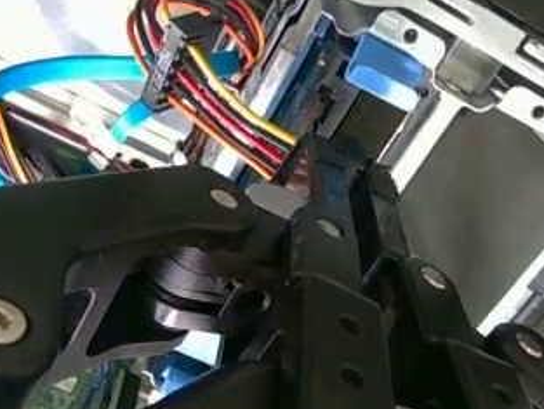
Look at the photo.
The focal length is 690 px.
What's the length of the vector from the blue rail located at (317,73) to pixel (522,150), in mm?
About 100 millimeters.
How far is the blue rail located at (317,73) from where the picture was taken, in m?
About 0.167 meters.
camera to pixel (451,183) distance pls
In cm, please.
About 28.6 centimeters.
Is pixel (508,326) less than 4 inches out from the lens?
Nope.
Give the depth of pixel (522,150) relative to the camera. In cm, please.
About 23.3 centimeters.
